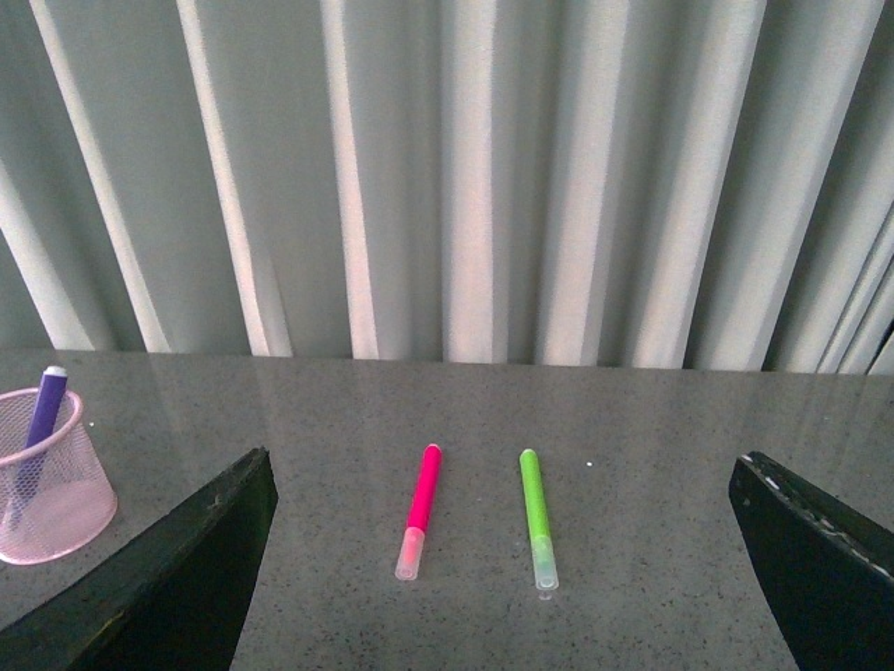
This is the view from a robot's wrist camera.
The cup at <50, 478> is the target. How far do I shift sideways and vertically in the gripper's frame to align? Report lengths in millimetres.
284 mm left, 203 mm down
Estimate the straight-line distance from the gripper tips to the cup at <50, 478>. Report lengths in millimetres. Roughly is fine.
406 mm
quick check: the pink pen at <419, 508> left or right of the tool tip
left
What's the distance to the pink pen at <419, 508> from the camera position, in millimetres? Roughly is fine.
436 mm
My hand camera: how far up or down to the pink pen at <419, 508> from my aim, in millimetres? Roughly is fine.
261 mm down
